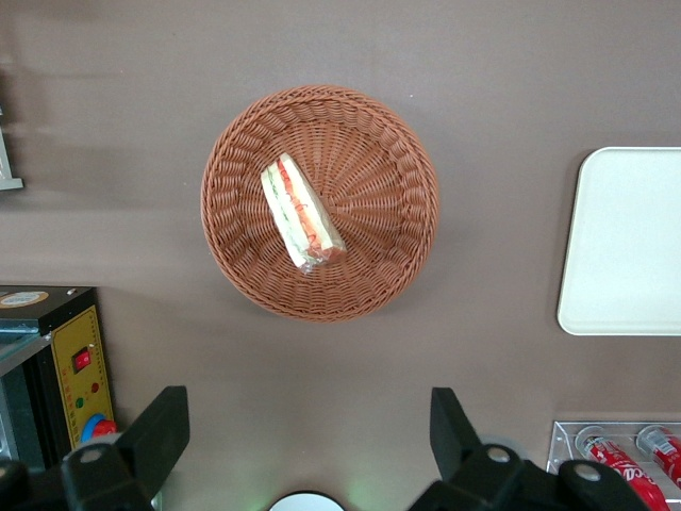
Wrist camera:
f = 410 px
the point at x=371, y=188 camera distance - 53.9 cm
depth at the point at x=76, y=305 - 54.9 cm
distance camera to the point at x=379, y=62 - 50.9 cm
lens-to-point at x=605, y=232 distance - 56.3 cm
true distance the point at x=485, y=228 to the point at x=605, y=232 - 16.6 cm
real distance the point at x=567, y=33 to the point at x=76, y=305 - 71.6 cm
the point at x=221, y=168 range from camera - 50.2 cm
